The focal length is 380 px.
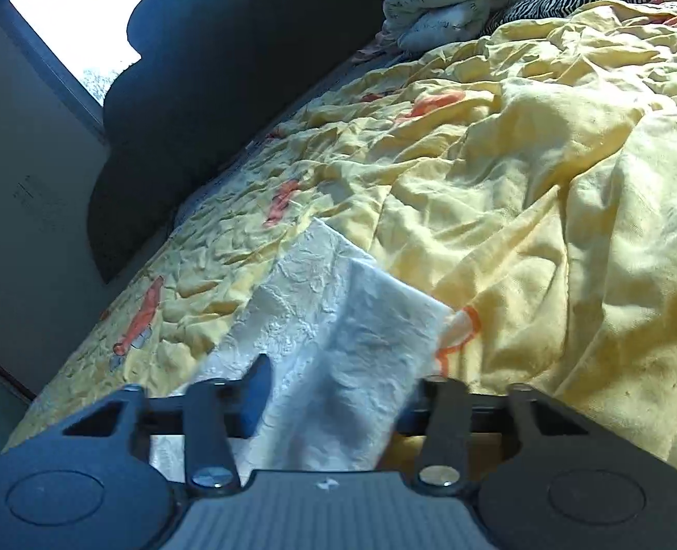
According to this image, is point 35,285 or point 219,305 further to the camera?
point 35,285

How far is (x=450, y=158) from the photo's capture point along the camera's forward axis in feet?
0.782

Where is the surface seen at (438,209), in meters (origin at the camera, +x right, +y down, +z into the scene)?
(0.053, -0.035, 0.200)

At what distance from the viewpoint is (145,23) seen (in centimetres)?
109.8

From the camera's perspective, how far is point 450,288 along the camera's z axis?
0.158 metres

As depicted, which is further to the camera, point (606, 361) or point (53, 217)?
point (53, 217)

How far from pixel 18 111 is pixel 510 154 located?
1691 millimetres

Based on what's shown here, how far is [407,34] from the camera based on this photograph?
706 millimetres

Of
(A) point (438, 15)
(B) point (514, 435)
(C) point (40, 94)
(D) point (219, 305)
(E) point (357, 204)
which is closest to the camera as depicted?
(B) point (514, 435)

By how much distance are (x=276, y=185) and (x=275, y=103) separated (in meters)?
1.081

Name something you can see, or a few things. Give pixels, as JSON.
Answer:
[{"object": "pants", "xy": [332, 335]}]

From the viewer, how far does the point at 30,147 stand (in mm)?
1089

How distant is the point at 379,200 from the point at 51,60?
1.632 m

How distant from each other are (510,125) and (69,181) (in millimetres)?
1534

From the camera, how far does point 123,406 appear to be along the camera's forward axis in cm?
7.6

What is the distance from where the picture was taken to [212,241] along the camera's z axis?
0.495 meters

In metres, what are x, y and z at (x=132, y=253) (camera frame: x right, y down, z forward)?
(-0.790, -0.083, 1.339)

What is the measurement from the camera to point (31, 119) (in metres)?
1.061
